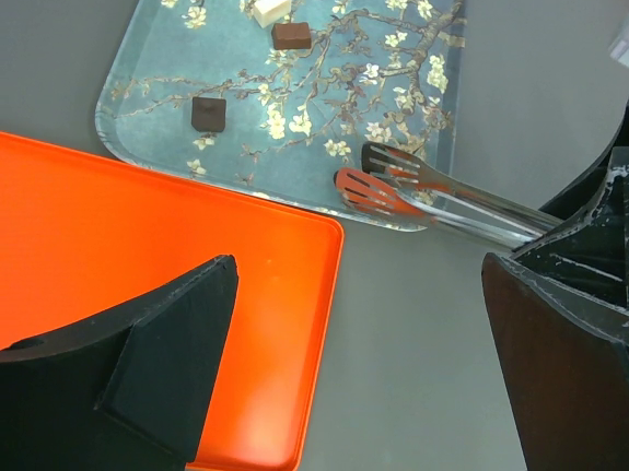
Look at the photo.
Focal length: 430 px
What width must the gripper clear to close on the dark square at (208, 109) in centimeters?
Around 2.6 cm
Say which is more distant from the camera: the orange tray at (98, 230) or the blue blossom-patterned tray at (383, 7).
The blue blossom-patterned tray
The blue blossom-patterned tray at (383, 7) to the dark square at (208, 109), how far in centimeters?
Around 22.4 cm
How far from the camera would you say the dark square at (208, 109) is in centimeters?
Around 35.2 cm
